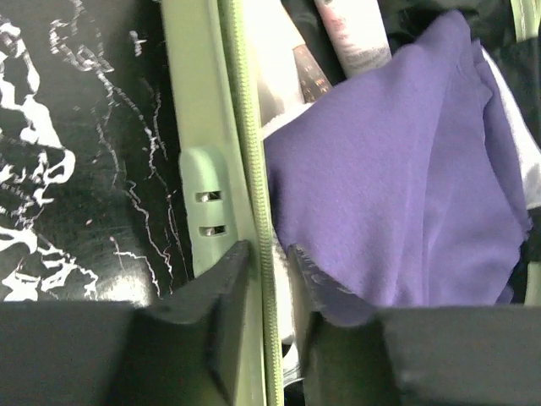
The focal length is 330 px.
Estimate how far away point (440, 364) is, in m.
0.030
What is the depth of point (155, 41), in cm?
23.3
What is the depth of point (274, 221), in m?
0.170
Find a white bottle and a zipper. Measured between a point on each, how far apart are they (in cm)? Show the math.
White bottle: at (352, 21), depth ≈ 27.2 cm
Zipper: at (243, 82), depth ≈ 13.1 cm
Difference across the image ≈ 13.1 cm
Depth difference = 27.2 − 13.1 = 14.1 cm
Total distance = √(difference across the image² + depth difference²) = √(13.1² + 14.1²) = 19.2 cm
